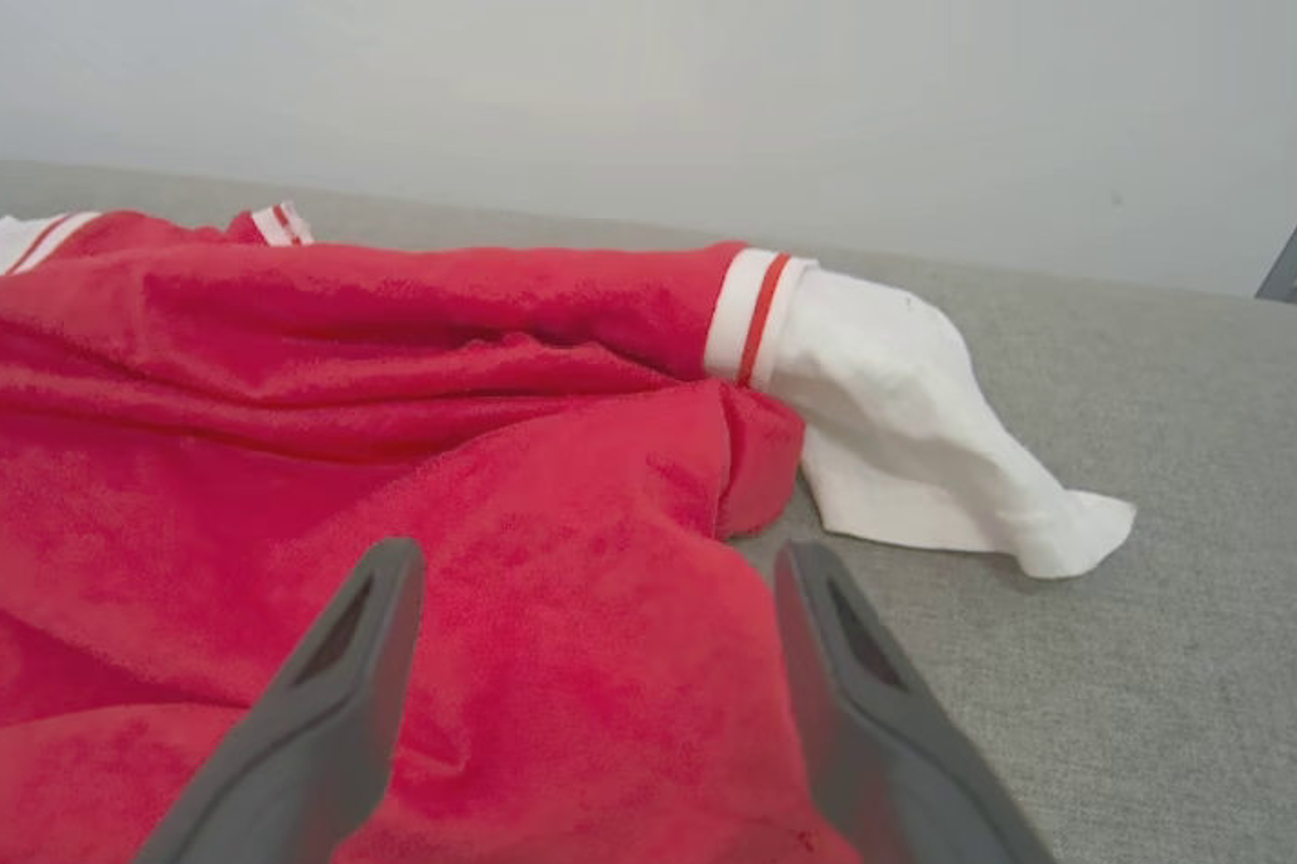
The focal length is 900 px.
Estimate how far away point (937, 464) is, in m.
0.236
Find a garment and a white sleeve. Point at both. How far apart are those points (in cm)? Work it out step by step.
Garment: at (130, 422), depth ≈ 24.7 cm
White sleeve: at (923, 477), depth ≈ 24.4 cm
Offset in the image plane ≈ 21.7 cm
Depth offset = 24.7 - 24.4 = 0.3 cm
Total distance = √(offset in the image plane² + depth offset²) = √(21.7² + 0.3²) = 21.7 cm
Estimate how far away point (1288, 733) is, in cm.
21.2
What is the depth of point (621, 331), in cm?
23.3
